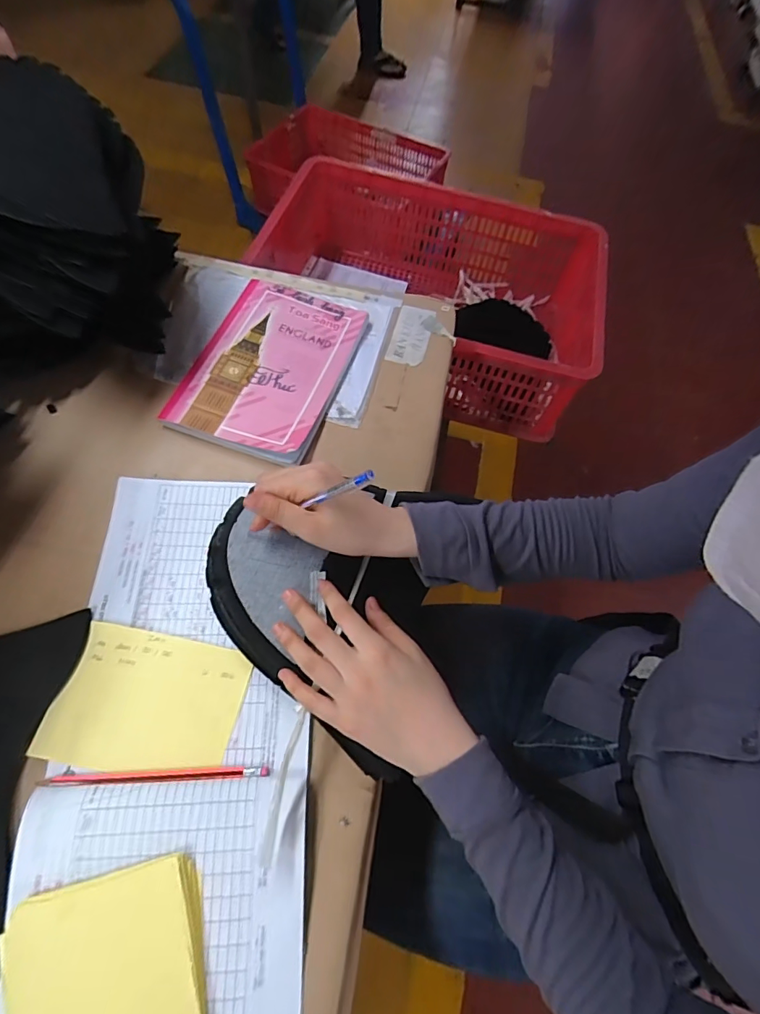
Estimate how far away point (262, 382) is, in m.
0.558
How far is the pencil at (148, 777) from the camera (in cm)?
37.3
